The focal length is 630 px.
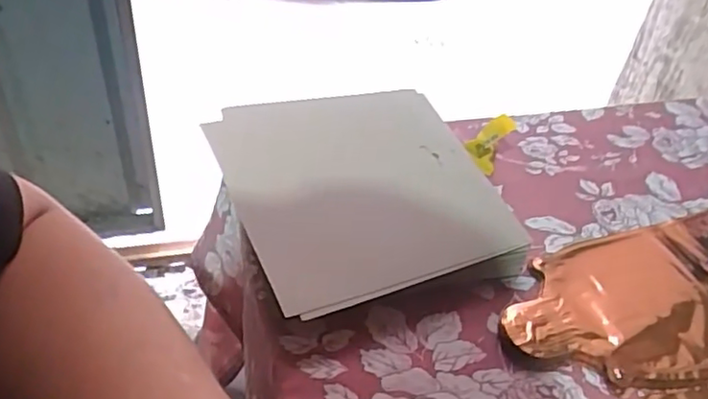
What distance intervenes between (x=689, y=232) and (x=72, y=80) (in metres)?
1.15

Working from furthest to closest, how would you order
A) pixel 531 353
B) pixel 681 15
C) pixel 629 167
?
pixel 681 15
pixel 629 167
pixel 531 353

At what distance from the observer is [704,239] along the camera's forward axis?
0.47 metres

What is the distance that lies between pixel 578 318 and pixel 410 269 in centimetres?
11.1

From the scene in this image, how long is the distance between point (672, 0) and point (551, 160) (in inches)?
33.09

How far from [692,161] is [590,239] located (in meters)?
0.16

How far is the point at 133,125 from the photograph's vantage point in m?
1.32

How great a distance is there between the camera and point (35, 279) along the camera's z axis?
27.6 cm

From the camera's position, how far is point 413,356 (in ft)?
1.22

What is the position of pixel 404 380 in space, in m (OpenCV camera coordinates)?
(0.029, 0.104, 0.360)

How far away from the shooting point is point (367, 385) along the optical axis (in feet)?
1.17

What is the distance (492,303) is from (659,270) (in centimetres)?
12.8

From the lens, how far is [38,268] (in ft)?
0.93

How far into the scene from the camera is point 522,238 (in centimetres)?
40.9

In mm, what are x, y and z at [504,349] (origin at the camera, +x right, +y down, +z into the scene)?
(91, 91, 380)

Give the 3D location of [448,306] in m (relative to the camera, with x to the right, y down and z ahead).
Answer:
(0.061, 0.069, 0.402)

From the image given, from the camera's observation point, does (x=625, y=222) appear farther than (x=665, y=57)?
No

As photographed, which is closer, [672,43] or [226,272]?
[226,272]

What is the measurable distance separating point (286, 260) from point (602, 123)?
339 millimetres

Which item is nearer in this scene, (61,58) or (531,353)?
(531,353)

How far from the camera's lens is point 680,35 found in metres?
1.18

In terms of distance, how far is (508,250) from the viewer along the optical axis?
0.41 meters

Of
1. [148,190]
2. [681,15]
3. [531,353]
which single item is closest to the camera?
[531,353]
